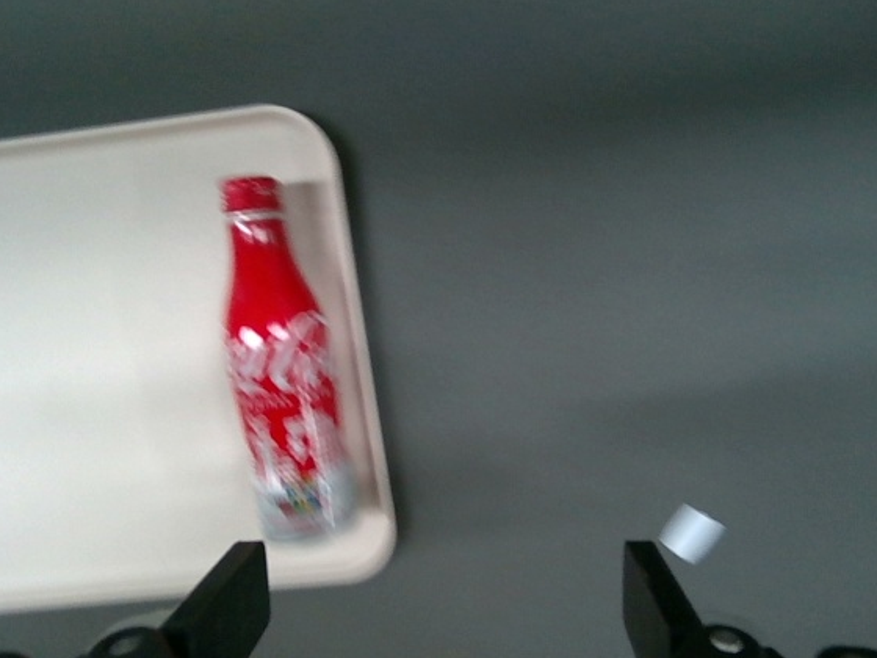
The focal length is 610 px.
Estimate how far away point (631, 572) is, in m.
0.130
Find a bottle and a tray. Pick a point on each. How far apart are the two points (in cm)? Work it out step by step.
Bottle: at (276, 328), depth ≈ 29.6 cm
Tray: at (110, 486), depth ≈ 35.7 cm
Offset in the image plane ≈ 15.2 cm
Depth offset = 35.7 - 29.6 = 6.1 cm
Total distance = √(offset in the image plane² + depth offset²) = √(15.2² + 6.1²) = 16.4 cm
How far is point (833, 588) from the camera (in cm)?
35.8
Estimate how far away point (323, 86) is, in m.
0.320
